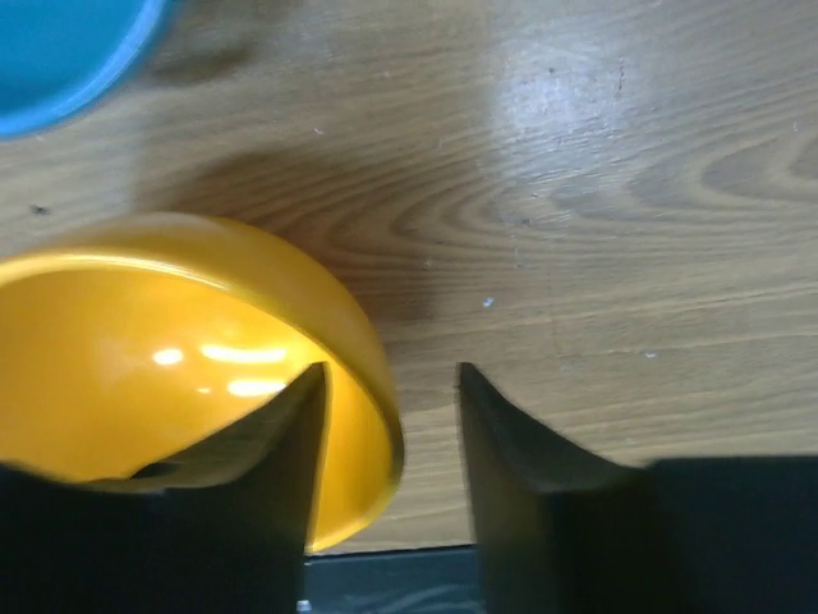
1. What is the depth gap between the gripper fingertips and the yellow-orange bowl located at 151,326, along the approach direction only, in m?
0.014
2. Find: distance between gripper tips and the blue bowl located at 67,50. Use m.
0.106
3. Is the yellow-orange bowl located at 151,326 left or right of the gripper, and by how much, in m? Positive means right.
-0.073
